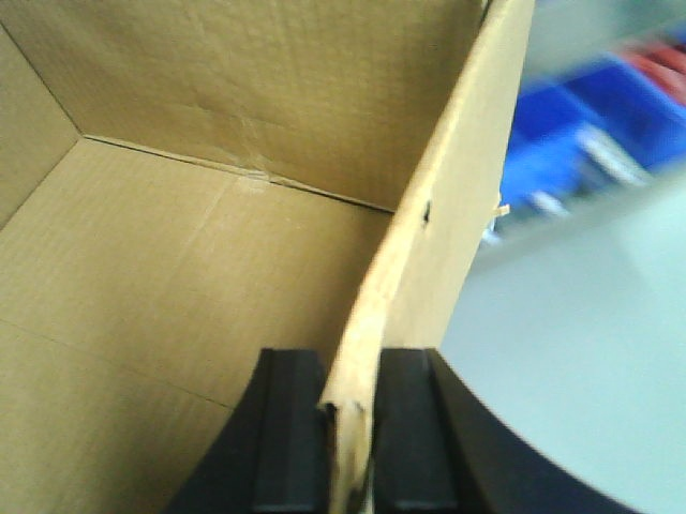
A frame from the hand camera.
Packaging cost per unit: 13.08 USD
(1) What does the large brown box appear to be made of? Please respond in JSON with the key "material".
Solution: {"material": "cardboard"}
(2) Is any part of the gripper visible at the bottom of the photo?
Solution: Yes, the dark gripper fingers are visible at the bottom.
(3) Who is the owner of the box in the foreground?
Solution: The photo cannot show that.
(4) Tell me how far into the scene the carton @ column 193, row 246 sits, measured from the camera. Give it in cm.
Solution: 34.9 centimeters.
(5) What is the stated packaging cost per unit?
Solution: 13.08 USD
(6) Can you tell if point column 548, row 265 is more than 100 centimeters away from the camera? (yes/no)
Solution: Yes.
